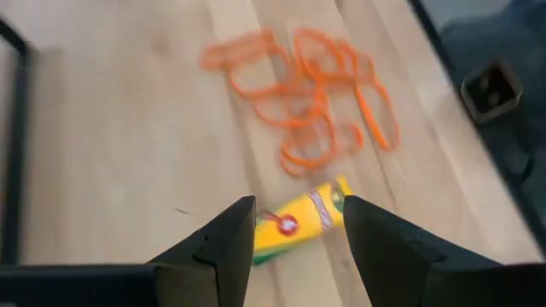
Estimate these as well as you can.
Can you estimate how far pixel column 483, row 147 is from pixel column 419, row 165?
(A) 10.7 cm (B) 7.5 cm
B
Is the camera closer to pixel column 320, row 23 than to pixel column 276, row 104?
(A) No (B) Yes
A
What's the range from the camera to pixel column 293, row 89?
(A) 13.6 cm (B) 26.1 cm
B
